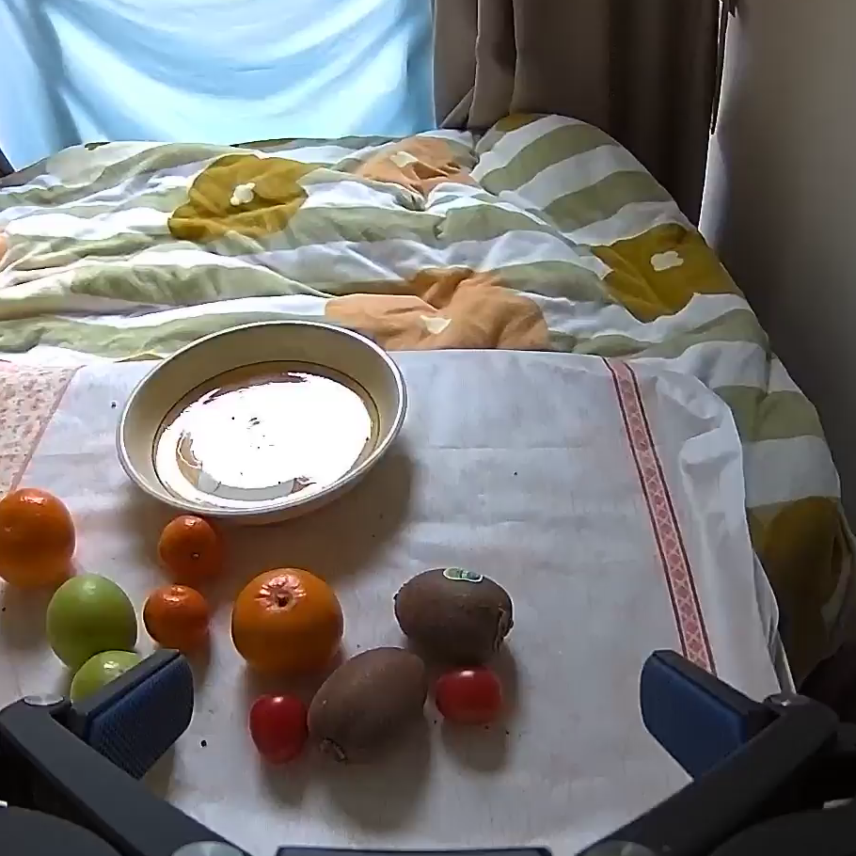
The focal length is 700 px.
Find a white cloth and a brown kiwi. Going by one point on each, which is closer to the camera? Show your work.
White cloth: pixel (507, 475), depth ≈ 46.5 cm
Brown kiwi: pixel (450, 610), depth ≈ 35.2 cm
Depths: 35.2 < 46.5
Answer: brown kiwi
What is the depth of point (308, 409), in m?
0.504
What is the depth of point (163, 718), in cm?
11.2
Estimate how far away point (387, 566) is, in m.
0.416
